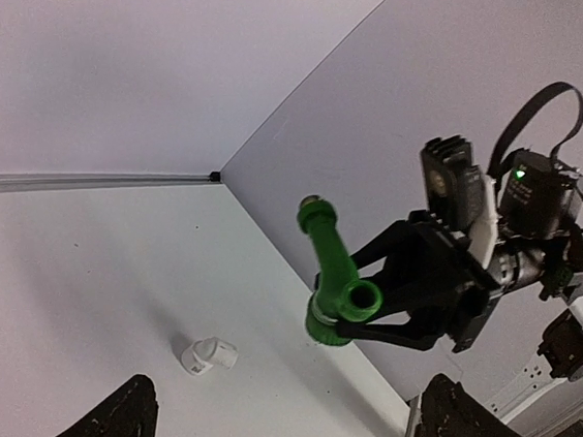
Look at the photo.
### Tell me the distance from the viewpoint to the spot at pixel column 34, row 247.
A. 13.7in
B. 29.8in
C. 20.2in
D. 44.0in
A

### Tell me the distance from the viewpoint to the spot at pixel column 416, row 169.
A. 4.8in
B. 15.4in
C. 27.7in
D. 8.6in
C

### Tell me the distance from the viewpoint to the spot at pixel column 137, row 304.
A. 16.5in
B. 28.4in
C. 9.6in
A

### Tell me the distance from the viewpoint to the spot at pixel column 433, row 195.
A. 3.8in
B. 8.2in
B

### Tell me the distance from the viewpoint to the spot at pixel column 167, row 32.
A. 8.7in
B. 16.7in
B

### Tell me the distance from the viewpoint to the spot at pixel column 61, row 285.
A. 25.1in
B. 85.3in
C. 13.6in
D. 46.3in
C

